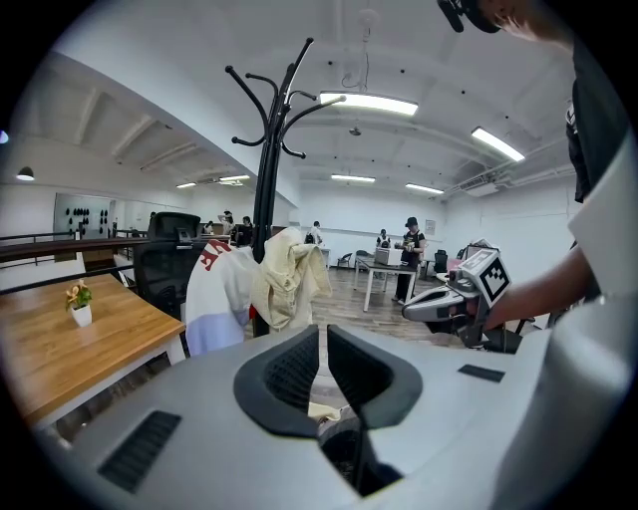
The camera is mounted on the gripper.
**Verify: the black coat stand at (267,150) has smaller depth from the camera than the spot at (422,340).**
yes

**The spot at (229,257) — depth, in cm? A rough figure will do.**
31 cm

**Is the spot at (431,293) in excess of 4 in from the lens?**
yes

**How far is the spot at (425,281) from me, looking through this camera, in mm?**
4256 mm

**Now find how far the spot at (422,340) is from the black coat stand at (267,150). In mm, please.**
2212 mm

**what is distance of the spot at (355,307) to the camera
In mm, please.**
2399 mm

